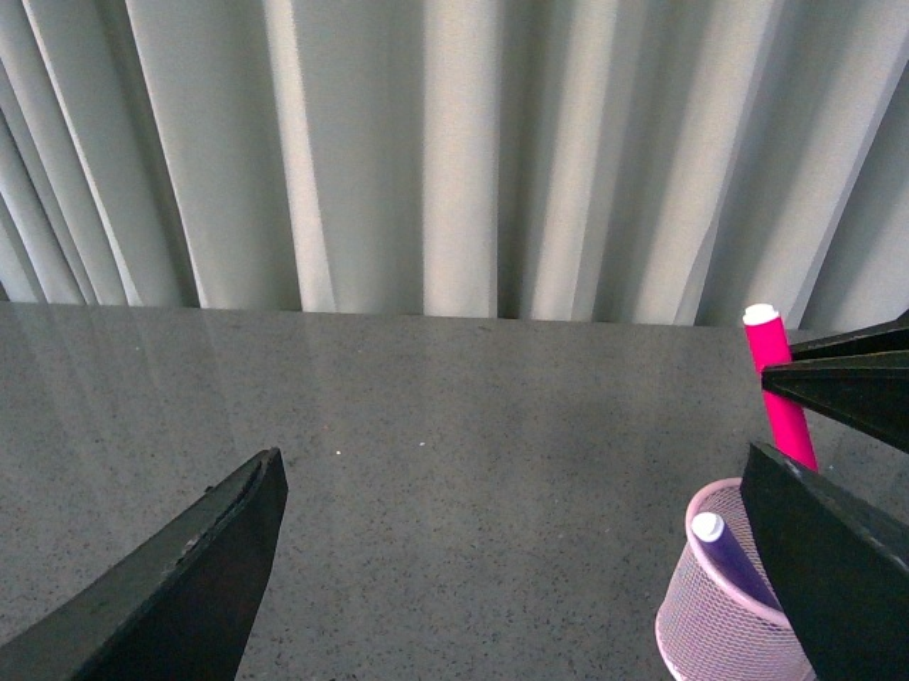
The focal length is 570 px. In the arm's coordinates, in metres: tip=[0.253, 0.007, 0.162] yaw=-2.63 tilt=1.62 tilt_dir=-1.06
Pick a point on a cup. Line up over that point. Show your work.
Cup: at (717, 612)
Where the gripper would land: below the picture
Gap right in the picture: about 0.122 m
Gap up in the picture: about 0.098 m
Picture right, in the arm's axes = (cos(yaw), sin(yaw)) = (cos(-2.63), sin(-2.63)) = (-0.872, -0.490)
Picture up, in the arm's axes = (-sin(yaw), cos(yaw)) = (0.490, -0.872)
Move = gap right * picture right + gap up * picture up = 0.122 * (-0.872, -0.490) + 0.098 * (0.490, -0.872) = (-0.058, -0.145) m
Target = tip + move = (0.253, 0.007) + (-0.058, -0.145) = (0.195, -0.138) m
Distance to move = sqrt((-0.058)^2 + (-0.145)^2) = 0.156 m
Lined up to begin with (within 0.02 m)? 0.156 >= 0.02, so no
